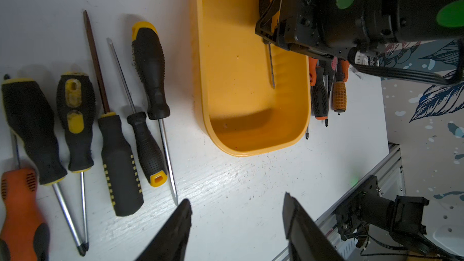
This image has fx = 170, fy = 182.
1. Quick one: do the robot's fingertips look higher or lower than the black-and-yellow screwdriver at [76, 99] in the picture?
lower
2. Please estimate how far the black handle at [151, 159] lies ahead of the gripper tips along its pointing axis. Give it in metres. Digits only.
0.073
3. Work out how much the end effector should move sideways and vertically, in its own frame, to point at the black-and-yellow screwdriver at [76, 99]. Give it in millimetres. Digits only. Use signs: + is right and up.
(-137, 28)
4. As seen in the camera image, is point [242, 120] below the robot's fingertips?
no
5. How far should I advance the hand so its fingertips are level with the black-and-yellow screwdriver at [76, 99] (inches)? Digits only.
2.8
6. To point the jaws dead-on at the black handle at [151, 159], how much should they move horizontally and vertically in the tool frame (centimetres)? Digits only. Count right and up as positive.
(-8.9, -3.6)
